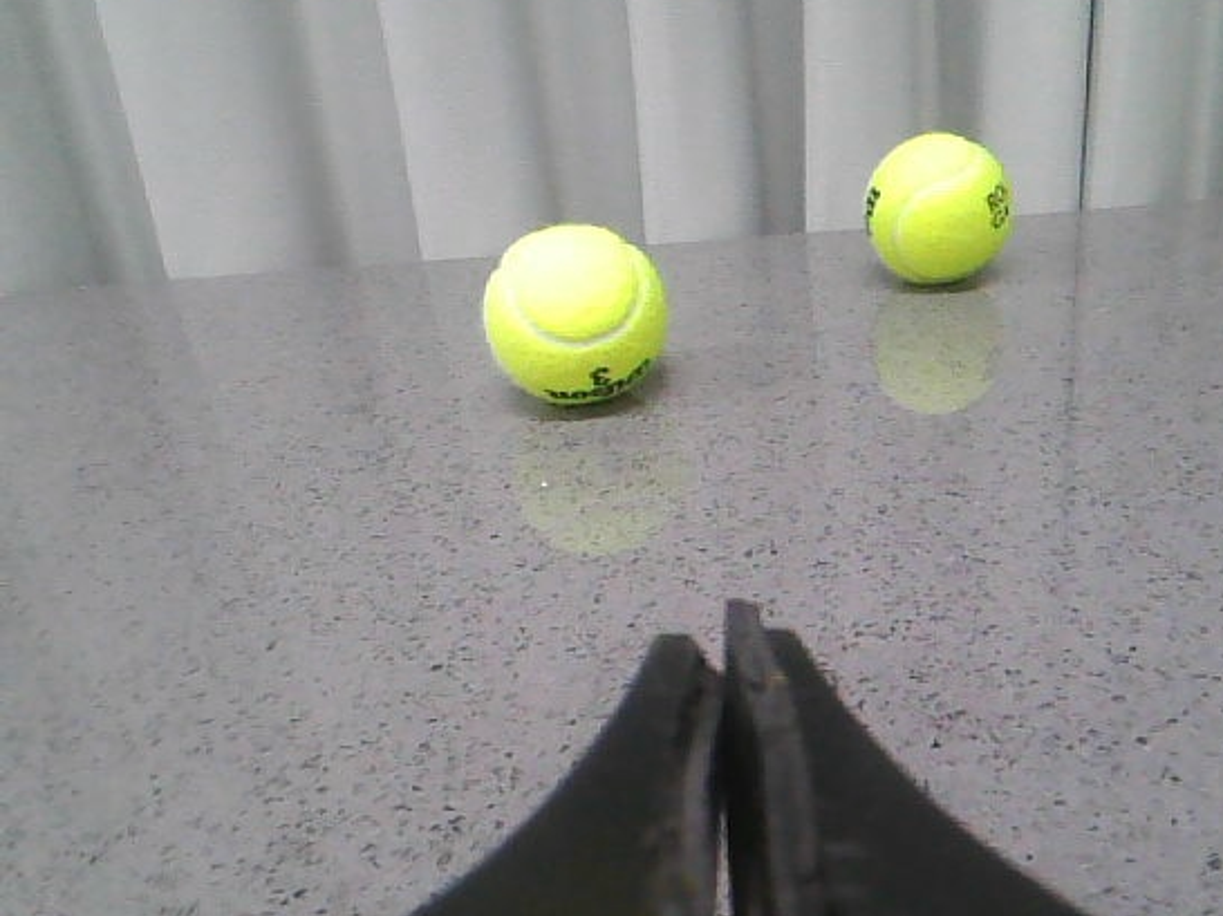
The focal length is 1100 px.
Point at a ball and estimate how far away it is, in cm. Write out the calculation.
Position in the image: (574, 301)
Edge pixels: (484, 314), (666, 314)
Apparent span = 666 − 484 = 182 px
Actual span ≈ 6.6 cm
Depth = focal length × actual span ÷ apparent span = 1100 × 6.6 ÷ 182 = 39.9 cm
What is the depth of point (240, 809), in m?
0.229
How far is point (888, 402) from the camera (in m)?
0.398
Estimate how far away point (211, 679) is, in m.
0.273
